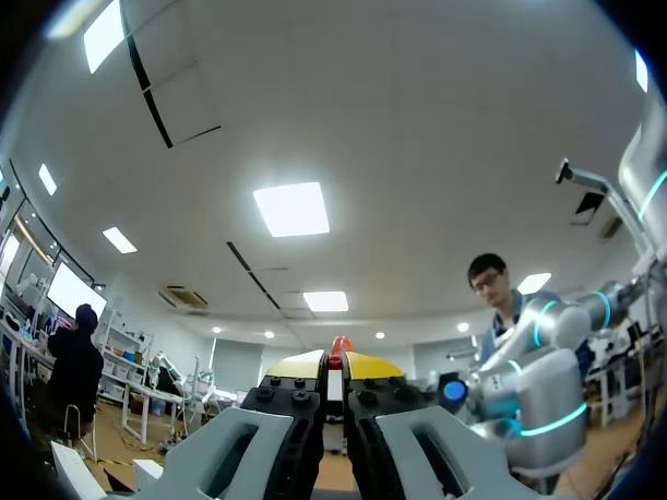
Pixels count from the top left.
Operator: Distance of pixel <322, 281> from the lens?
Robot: Roughly 10 ft.
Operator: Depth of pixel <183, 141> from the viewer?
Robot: Roughly 5 ft.
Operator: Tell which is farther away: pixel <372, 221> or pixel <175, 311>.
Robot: Pixel <175, 311>.
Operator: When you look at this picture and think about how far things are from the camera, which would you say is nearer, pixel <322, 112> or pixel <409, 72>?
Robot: Pixel <409, 72>.
